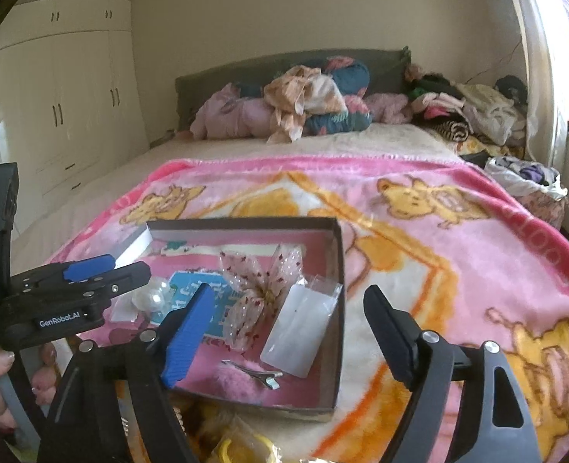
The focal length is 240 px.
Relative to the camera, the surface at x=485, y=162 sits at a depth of 96.0 centimeters.
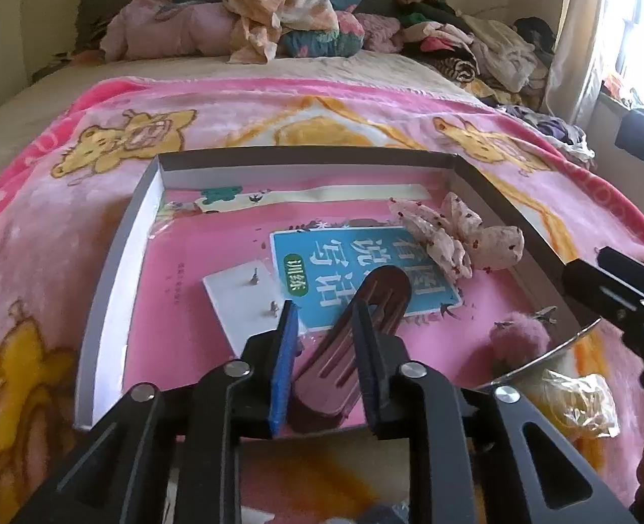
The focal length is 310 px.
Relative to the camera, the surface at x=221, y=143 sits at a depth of 32.9 centimeters.
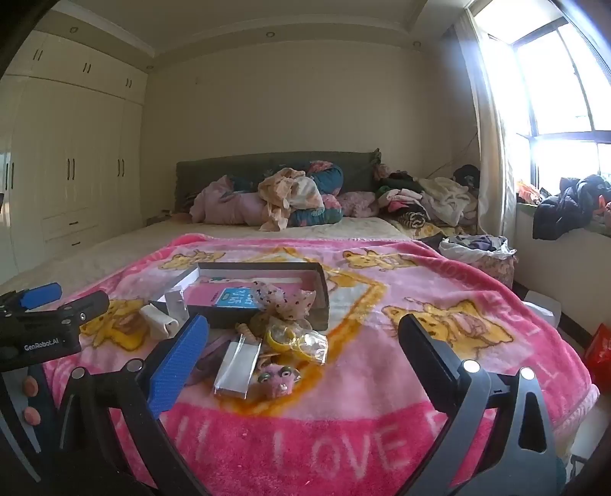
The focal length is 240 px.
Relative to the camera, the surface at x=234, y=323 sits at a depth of 32.7 centimeters.
